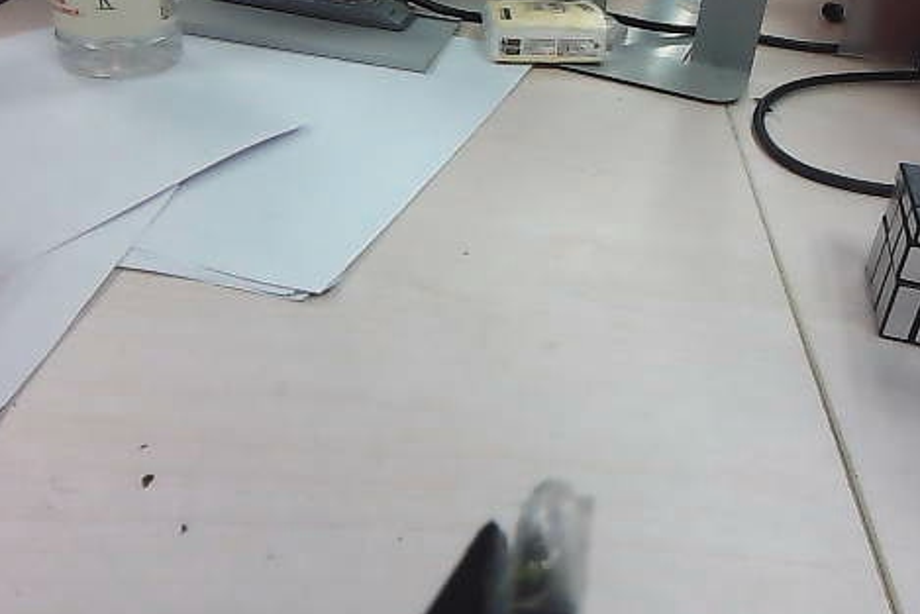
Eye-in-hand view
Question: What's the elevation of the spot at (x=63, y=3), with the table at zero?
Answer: 40 millimeters

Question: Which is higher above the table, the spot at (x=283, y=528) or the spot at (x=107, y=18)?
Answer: the spot at (x=107, y=18)

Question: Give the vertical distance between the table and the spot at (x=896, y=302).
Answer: 19 millimeters

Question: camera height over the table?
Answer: 232 millimeters

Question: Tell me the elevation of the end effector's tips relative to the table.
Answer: 151 millimeters

